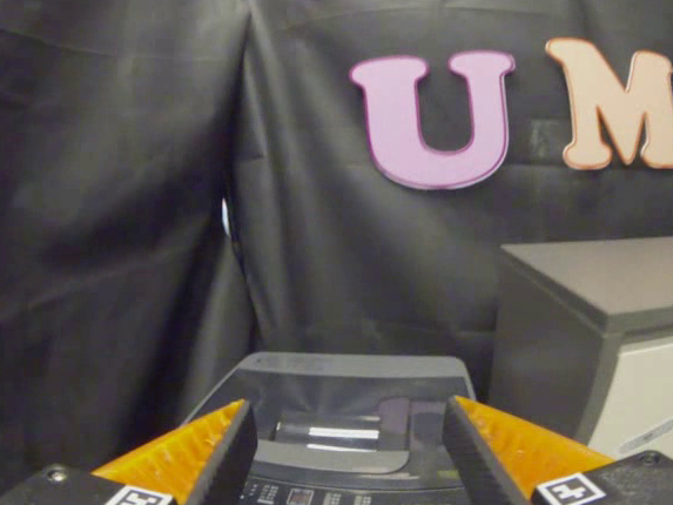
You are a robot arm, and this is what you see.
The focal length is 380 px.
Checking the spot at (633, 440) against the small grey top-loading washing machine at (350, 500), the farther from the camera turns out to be the small grey top-loading washing machine at (350, 500).
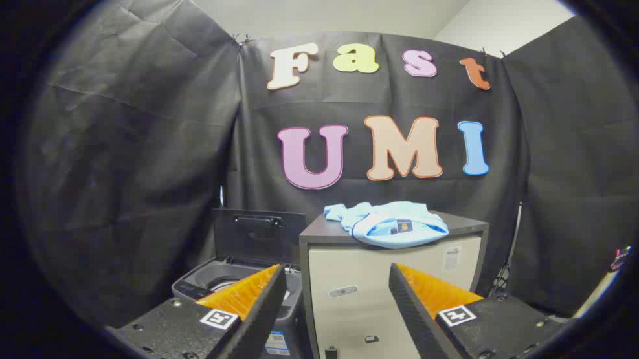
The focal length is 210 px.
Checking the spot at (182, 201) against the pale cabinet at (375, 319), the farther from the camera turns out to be the spot at (182, 201).
